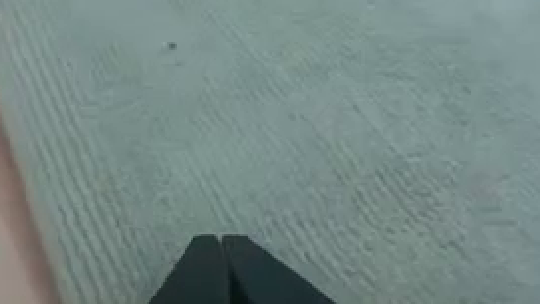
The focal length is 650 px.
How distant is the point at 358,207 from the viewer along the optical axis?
0.13 m

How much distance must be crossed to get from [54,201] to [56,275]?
1.6 cm

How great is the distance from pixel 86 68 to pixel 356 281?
76 millimetres

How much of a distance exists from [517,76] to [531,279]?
0.06 metres

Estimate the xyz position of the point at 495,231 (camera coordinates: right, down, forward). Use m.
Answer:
(0.041, 0.015, 0.130)

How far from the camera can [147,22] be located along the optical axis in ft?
0.52

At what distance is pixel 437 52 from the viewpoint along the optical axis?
0.543ft

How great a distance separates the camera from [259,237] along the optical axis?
0.396ft

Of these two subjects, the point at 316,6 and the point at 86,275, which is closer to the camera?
the point at 86,275

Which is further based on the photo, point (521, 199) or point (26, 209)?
point (521, 199)

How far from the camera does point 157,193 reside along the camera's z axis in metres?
0.12

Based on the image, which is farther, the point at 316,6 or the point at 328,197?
the point at 316,6

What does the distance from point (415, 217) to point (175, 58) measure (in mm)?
64

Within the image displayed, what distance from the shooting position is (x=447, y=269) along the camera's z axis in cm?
12.2

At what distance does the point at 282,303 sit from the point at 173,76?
79 mm

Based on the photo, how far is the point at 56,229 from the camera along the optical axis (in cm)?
11.5

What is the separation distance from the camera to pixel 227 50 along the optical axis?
15.5 centimetres

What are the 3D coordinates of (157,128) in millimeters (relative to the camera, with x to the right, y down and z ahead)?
(-24, -5, 135)

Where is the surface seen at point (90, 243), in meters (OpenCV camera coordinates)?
(-0.033, 0.017, 0.114)

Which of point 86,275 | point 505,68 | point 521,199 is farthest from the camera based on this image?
point 505,68

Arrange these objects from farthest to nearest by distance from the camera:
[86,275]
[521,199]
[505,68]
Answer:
[505,68]
[521,199]
[86,275]

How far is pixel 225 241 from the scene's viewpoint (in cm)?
10.3

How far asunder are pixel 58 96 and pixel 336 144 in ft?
0.20
